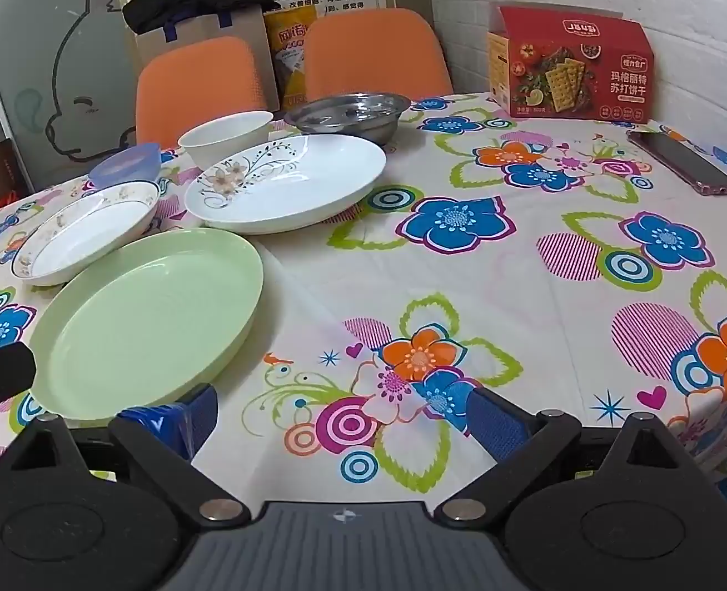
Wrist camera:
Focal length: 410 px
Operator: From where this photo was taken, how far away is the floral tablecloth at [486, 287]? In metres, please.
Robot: 0.251 metres.
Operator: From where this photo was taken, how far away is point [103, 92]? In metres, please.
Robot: 1.263 metres.
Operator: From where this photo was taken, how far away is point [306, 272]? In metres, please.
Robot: 0.283 metres.
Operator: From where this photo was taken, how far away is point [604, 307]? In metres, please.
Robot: 0.224 metres.
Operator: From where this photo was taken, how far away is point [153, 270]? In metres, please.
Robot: 0.307 metres.
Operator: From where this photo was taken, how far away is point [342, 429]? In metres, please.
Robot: 0.187 metres.
